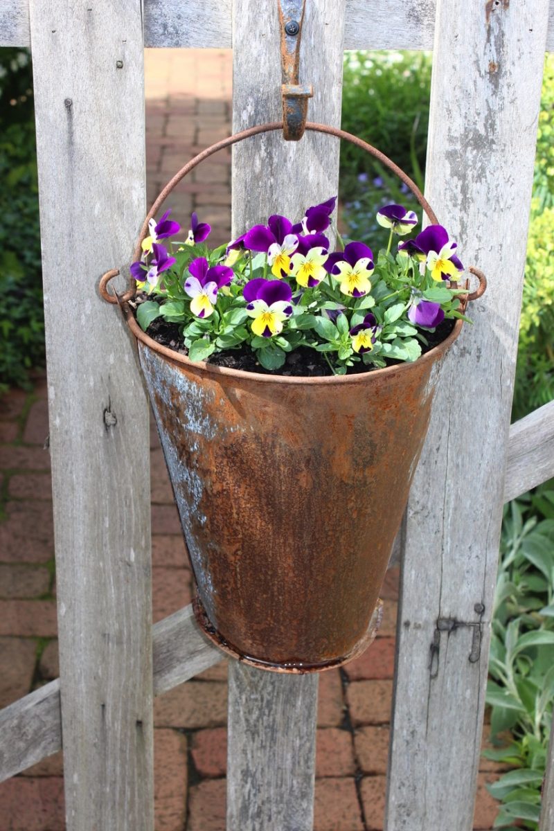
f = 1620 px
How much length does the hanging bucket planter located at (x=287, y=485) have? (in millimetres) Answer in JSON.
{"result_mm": 402}
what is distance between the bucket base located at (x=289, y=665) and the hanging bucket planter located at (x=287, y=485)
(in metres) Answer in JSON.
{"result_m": 0.190}
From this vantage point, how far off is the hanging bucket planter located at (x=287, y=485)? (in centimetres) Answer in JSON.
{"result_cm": 117.3}
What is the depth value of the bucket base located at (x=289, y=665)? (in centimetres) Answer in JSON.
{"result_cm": 129.2}
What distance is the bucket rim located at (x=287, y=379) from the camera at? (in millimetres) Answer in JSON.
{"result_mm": 1129}
